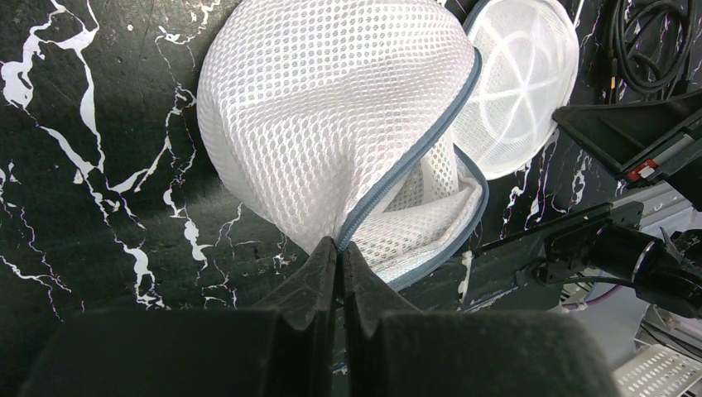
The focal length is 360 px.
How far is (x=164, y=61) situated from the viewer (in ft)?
0.628

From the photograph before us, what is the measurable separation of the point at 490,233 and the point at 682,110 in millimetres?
181

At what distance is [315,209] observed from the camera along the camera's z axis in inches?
5.56

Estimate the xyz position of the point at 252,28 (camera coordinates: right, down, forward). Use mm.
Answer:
(-43, -80, 163)

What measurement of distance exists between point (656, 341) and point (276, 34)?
33.72 inches

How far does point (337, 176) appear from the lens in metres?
0.137

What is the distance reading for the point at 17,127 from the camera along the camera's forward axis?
172 millimetres

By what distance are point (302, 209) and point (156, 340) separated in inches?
4.42

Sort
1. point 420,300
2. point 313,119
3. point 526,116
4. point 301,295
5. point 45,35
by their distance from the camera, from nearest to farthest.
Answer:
point 301,295 < point 313,119 < point 45,35 < point 526,116 < point 420,300

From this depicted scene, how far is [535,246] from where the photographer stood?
41.4 cm

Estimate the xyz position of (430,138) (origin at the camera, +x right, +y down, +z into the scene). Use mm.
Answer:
(34, -25, 140)

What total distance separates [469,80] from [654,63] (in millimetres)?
383

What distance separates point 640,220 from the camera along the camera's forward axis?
0.505m

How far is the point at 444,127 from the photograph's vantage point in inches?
5.69

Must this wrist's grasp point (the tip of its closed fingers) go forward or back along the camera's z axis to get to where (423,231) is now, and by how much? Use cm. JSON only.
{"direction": "forward", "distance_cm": 3.1}

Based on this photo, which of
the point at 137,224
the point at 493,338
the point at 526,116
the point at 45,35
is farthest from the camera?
the point at 526,116

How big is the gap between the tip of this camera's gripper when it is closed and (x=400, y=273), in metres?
0.035

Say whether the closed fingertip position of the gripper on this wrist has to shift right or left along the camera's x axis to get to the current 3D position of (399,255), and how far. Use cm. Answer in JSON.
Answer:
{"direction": "right", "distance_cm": 2.8}

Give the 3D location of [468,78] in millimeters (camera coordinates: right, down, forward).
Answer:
(56, -56, 162)

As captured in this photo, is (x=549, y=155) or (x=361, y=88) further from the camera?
(x=549, y=155)

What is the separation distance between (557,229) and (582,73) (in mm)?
178

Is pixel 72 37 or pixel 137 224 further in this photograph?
pixel 137 224

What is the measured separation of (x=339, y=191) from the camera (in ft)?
0.444

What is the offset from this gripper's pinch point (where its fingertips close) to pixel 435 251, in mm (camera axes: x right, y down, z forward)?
(47, 7, 28)

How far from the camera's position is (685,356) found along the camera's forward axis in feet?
2.119

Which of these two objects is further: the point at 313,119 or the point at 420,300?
the point at 420,300

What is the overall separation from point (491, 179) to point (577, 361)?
32.1cm
